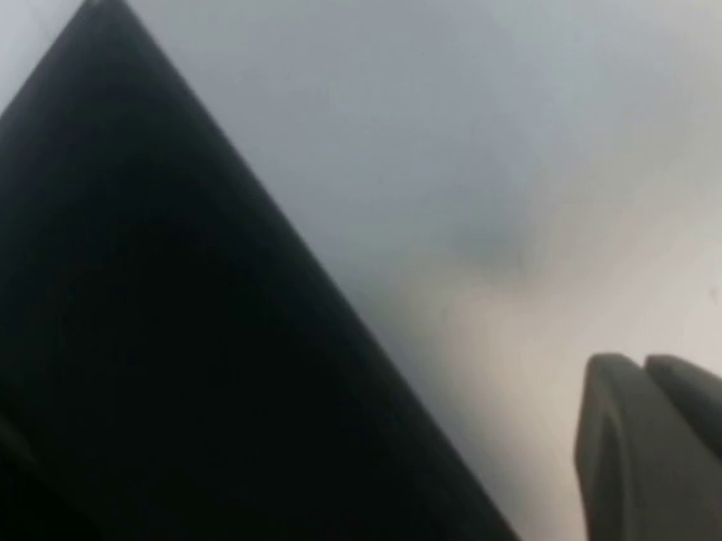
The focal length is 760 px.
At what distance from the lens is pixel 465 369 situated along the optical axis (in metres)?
0.155

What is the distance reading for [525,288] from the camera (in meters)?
0.152

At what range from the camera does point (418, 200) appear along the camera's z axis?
0.154 m

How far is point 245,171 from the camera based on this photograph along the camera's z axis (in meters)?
0.157

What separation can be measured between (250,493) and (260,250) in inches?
2.00

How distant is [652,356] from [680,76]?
0.174 ft

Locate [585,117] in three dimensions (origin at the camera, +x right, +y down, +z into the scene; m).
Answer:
(0.043, -0.030, 0.149)

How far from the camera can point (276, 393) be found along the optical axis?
0.510 ft

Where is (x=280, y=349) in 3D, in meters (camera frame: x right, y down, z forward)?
(-0.016, 0.016, 0.155)

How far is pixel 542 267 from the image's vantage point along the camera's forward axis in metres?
0.151

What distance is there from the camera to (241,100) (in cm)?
15.9

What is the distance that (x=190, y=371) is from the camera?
15.8cm

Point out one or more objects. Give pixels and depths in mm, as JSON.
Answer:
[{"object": "lid", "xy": [136, 342], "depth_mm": 160}]
